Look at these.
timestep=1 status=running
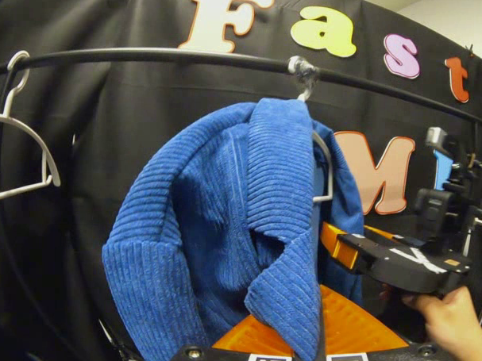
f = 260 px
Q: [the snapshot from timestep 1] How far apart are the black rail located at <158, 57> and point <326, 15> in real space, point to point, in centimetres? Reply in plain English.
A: My estimate is 70.9 cm.
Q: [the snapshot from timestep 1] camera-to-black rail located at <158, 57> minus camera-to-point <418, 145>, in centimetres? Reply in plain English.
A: I'd say -46.0 cm.
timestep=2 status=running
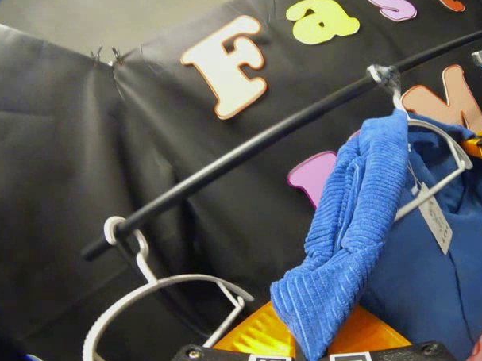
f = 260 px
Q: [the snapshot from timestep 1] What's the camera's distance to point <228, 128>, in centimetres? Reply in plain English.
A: The depth is 17.4 cm.
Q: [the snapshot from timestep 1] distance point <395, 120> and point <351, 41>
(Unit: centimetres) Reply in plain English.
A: Around 34.0 cm, point to point.
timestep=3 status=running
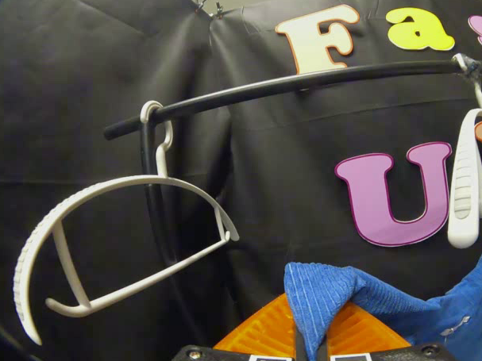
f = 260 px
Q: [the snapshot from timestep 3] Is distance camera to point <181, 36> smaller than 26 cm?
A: nope
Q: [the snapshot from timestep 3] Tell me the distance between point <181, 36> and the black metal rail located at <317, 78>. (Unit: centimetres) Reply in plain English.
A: I'd say 61.1 cm.
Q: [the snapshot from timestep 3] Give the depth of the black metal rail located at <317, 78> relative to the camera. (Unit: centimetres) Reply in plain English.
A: Around 20.6 cm.
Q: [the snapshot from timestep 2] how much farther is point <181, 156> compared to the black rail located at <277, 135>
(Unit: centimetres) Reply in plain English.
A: 48.0 cm farther.
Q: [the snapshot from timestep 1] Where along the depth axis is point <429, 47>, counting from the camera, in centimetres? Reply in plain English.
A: Estimated at 68.2 cm.
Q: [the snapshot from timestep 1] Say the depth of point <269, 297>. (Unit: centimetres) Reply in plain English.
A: It's roughly 10.0 cm from the lens.
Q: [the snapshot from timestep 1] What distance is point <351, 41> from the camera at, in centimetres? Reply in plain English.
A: Maybe 66.0 cm.
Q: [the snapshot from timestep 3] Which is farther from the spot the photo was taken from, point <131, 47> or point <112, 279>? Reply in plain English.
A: I think point <131, 47>.
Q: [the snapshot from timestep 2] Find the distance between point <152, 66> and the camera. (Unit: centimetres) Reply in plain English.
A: The depth is 71.4 cm.
